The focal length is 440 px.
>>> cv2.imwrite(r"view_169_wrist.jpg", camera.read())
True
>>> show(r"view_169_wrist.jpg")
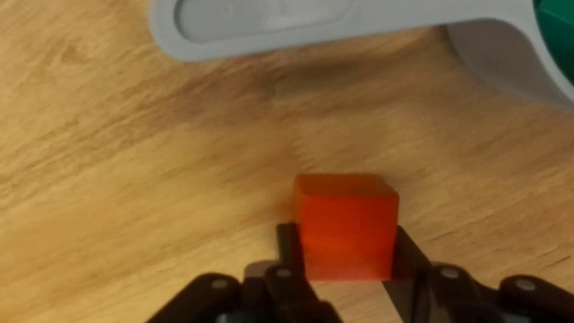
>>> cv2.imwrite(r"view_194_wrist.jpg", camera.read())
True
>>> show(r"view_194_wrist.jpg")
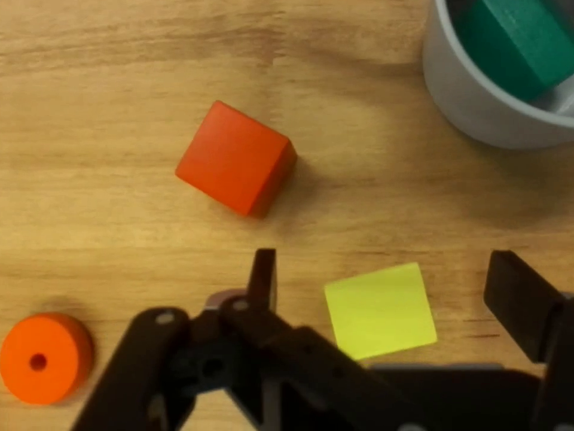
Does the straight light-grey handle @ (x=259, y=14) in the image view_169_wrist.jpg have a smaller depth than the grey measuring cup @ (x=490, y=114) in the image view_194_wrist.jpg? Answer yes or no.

yes

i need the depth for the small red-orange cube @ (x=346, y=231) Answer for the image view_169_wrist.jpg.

about 15.0 centimeters

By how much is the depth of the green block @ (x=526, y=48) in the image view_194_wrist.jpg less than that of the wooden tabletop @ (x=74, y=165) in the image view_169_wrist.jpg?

2.5 centimeters

